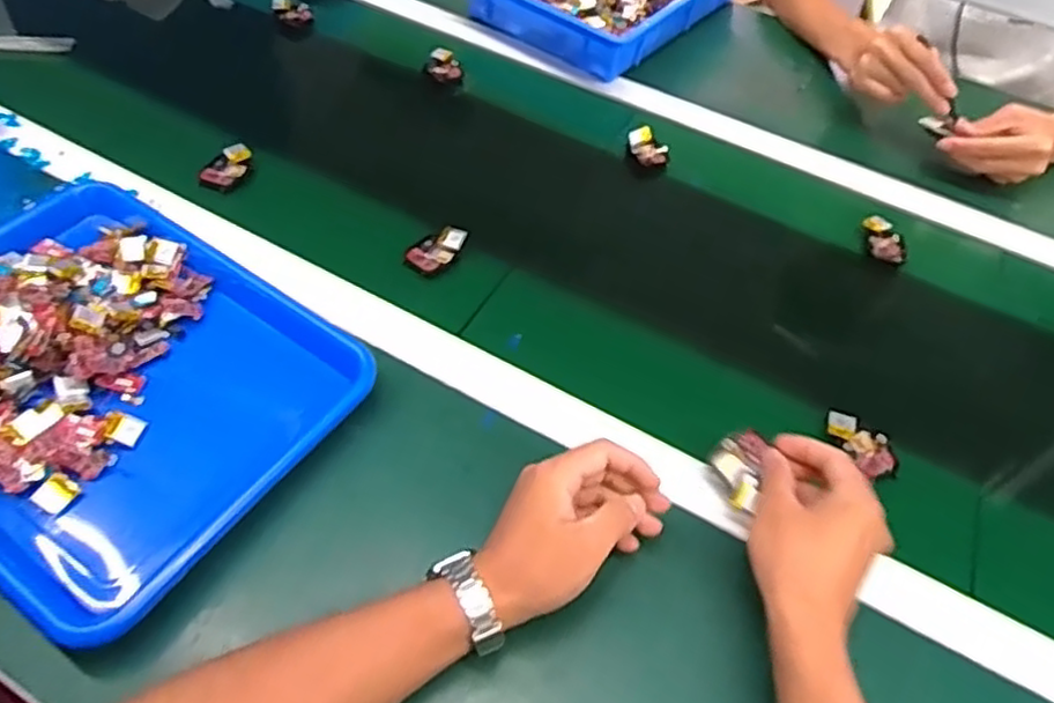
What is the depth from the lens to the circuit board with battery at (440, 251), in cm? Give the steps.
Edges: (410, 268), (468, 232)
Actual size across the line of sight ≈ 6.1 cm
Size in pixels = √((468 - 410)² + (268 - 232)²) = 68 px
Focal length ≈ 750 px
Distance = focal length · actual size / size in pixels = 750 · 6.1 / 68 = 67.3 cm
